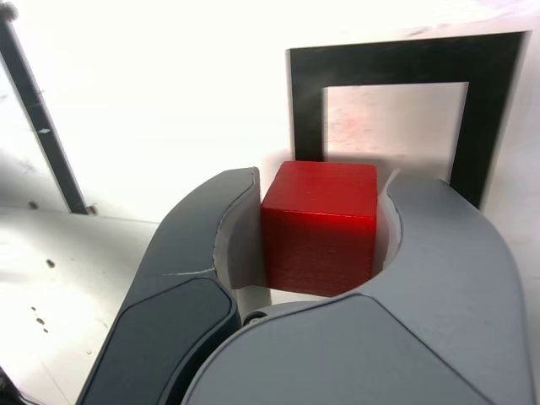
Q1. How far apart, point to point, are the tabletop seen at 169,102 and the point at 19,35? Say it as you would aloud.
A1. ten centimetres

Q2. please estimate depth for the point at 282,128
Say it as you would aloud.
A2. eighteen centimetres

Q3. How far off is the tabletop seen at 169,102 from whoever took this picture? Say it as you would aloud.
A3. nineteen centimetres

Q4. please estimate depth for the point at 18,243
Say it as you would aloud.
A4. thirty-one centimetres

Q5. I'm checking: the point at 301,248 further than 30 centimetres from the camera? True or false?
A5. false

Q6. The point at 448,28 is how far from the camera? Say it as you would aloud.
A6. thirteen centimetres

